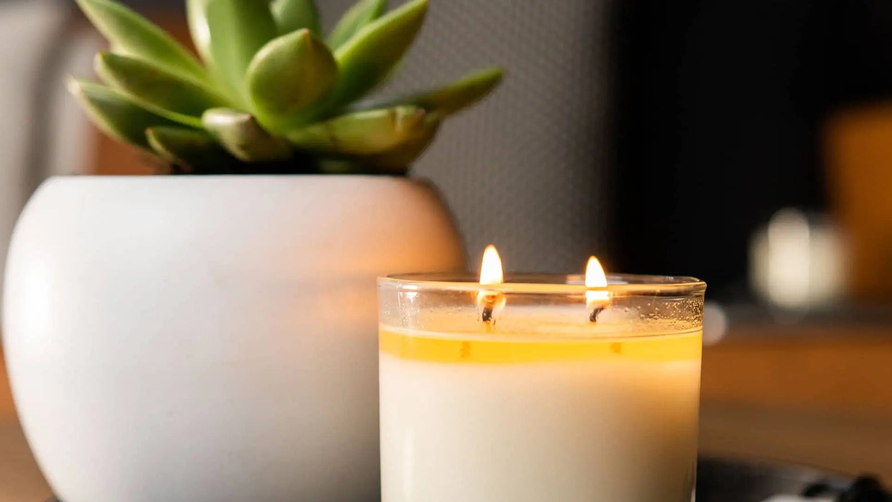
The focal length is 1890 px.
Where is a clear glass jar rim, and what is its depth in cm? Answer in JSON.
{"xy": [546, 283], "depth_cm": 53.5}
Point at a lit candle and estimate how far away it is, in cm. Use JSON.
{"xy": [539, 426], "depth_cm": 51.2}
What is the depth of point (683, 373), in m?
0.53
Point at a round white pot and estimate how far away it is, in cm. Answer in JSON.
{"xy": [212, 357], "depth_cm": 56.0}
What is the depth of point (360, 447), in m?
0.58
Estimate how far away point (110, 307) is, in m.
0.56
